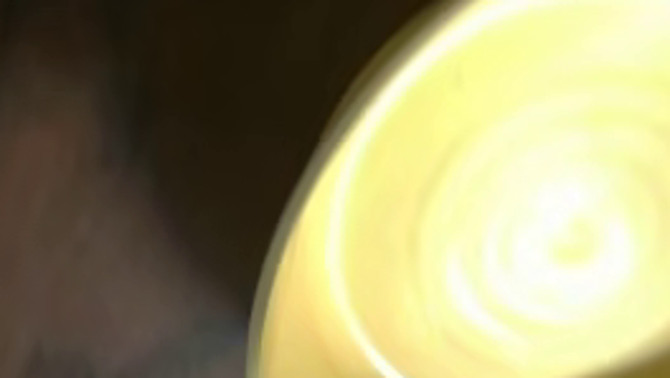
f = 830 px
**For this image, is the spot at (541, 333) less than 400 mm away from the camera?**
yes

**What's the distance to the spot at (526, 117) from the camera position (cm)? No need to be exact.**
14 cm

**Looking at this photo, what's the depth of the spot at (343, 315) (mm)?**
147 mm

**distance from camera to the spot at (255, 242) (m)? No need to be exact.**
0.15 m

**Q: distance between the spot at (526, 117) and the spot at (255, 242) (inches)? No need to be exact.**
2 in

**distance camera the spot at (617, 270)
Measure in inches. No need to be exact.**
6 in

